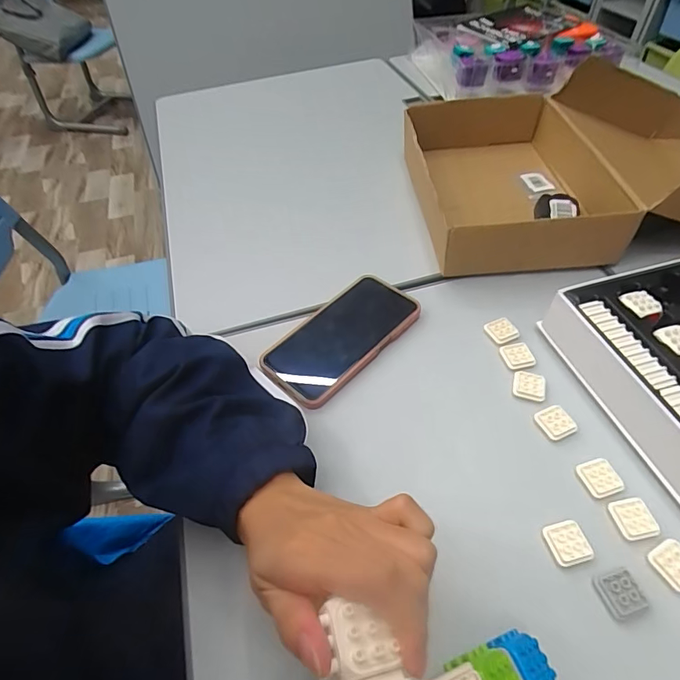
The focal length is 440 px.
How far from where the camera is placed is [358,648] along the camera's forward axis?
0.577ft

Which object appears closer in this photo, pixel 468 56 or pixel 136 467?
pixel 136 467

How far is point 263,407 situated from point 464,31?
860mm

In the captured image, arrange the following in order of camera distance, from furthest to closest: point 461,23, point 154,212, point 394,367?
point 154,212 > point 461,23 > point 394,367

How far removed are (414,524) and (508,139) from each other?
0.656 meters

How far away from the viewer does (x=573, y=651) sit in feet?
0.920

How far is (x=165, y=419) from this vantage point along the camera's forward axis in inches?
12.51

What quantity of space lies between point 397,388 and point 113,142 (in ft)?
7.955

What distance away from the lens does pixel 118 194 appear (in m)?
1.902

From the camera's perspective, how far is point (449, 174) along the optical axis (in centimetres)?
62.3

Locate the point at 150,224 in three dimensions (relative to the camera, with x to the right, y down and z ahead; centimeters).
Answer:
(-79.3, -48.2, 182.4)

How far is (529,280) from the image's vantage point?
1.662 ft

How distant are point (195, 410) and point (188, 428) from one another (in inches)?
0.58

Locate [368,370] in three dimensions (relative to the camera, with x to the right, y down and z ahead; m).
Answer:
(0.029, 0.030, 0.438)

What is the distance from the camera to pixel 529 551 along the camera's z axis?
0.320 metres

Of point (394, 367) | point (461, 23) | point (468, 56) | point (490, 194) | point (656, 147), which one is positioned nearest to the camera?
point (394, 367)

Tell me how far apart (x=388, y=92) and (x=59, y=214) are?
1.494m

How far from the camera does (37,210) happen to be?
1819 millimetres

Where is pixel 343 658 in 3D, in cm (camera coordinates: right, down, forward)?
(0.1, 12.7, 17.5)

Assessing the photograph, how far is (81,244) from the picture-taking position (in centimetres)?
165.8

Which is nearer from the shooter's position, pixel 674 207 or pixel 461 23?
pixel 674 207

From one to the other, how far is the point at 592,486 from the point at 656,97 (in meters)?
0.614
